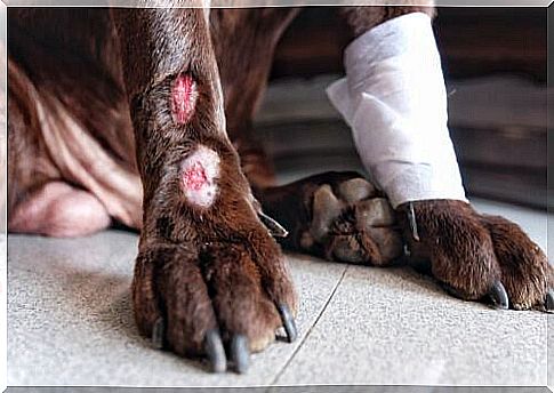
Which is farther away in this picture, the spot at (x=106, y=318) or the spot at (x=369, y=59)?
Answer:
The spot at (x=369, y=59).
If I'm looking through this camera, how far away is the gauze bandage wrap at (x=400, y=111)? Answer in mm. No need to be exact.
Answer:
809mm.
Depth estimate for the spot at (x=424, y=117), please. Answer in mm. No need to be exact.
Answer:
801mm.
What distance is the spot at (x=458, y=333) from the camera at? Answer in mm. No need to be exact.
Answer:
704mm.
